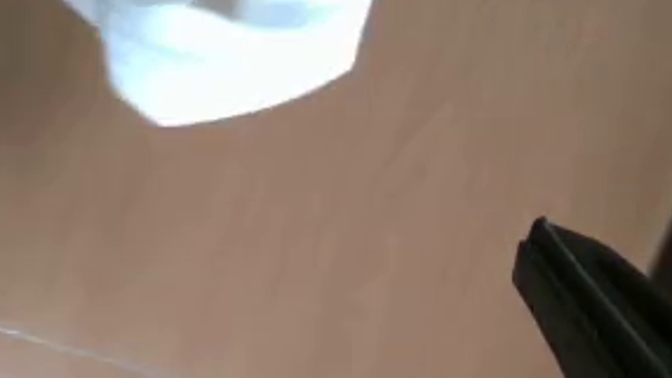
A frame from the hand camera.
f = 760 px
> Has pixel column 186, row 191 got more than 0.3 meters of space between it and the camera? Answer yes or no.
yes
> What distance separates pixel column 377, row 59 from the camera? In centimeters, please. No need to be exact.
Approximately 73 centimeters.
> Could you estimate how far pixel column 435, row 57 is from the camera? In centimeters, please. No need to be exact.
I'd estimate 75 centimeters.
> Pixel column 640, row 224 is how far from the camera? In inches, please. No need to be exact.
The camera is 33 inches from pixel column 640, row 224.
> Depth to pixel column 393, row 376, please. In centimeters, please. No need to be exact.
It's roughly 75 centimeters from the lens.
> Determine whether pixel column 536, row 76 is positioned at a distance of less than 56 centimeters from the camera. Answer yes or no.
no
